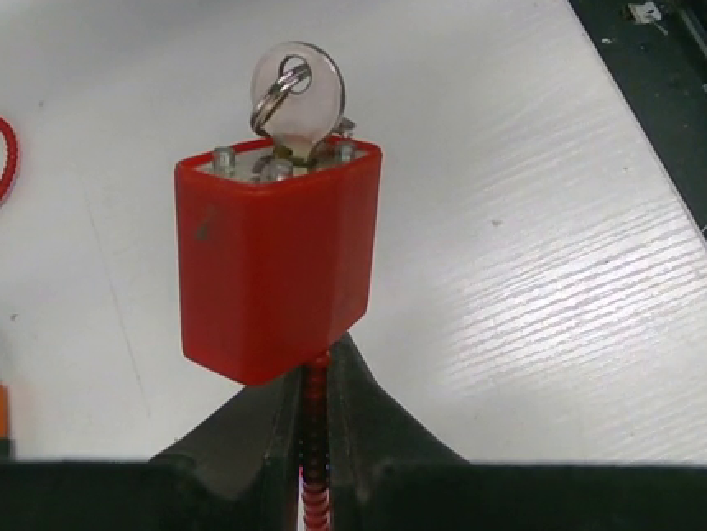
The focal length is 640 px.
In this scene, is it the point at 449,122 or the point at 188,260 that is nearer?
the point at 188,260

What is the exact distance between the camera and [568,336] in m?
0.249

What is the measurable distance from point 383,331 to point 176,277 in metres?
0.099

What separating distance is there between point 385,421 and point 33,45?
0.328 m

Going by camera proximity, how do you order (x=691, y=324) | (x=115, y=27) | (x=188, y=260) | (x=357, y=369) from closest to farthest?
(x=188, y=260) < (x=357, y=369) < (x=691, y=324) < (x=115, y=27)

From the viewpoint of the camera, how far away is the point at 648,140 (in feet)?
0.884

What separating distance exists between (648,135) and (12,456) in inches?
12.55

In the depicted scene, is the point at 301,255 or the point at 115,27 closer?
the point at 301,255

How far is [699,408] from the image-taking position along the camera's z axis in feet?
0.772

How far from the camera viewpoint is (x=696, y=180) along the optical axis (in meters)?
0.263

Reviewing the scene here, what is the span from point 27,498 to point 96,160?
0.306 meters

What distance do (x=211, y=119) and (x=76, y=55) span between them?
0.295 ft

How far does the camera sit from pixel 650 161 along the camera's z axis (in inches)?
10.00

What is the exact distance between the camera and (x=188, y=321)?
0.090 meters

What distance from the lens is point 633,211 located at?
9.92 inches

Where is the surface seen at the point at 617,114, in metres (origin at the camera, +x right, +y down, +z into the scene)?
(0.106, -0.061, 0.260)

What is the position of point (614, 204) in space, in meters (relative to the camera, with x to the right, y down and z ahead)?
(0.102, -0.024, 0.254)

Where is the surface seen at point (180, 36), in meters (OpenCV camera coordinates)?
(-0.086, -0.113, 0.312)

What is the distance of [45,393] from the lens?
0.294 metres

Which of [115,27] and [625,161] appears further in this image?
[115,27]

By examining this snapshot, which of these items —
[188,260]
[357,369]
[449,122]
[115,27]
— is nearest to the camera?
[188,260]

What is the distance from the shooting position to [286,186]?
0.275ft

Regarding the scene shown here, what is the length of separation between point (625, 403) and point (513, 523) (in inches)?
9.10
